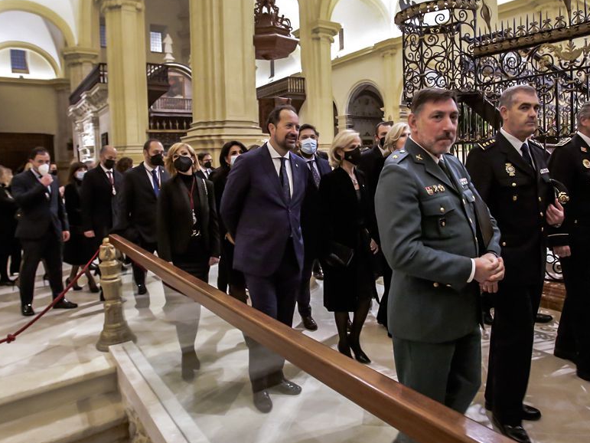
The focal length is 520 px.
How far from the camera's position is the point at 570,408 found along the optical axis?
9.49ft

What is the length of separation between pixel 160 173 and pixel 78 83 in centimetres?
1746

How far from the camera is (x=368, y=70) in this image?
1990 centimetres

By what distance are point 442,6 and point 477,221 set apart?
5.19 meters

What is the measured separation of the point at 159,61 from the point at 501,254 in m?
24.6

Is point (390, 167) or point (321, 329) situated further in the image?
point (321, 329)

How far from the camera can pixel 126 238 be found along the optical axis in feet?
16.7

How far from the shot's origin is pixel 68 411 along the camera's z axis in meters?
3.61

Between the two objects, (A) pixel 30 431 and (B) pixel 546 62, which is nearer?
(A) pixel 30 431

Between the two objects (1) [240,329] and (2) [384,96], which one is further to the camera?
(2) [384,96]

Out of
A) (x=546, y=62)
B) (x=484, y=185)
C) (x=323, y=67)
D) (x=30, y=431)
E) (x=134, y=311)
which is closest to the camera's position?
(x=484, y=185)

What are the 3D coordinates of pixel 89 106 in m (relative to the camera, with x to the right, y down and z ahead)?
(-6.33, -3.54, 16.26)

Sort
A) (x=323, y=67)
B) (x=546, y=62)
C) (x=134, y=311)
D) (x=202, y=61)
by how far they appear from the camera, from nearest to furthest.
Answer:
(x=134, y=311)
(x=546, y=62)
(x=202, y=61)
(x=323, y=67)

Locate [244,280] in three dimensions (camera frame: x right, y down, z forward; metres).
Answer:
(-0.39, 0.46, 4.06)

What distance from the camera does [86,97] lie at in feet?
51.8

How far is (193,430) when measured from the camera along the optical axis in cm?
276

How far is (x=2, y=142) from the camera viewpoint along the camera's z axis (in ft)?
86.3

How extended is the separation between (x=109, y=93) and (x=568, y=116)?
951 centimetres

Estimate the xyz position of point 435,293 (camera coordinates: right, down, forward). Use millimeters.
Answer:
(542, 280, 2020)

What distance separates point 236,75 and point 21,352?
4575 mm

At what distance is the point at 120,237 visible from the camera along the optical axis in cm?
432

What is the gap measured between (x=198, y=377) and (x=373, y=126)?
782 inches

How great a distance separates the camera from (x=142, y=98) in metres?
12.0
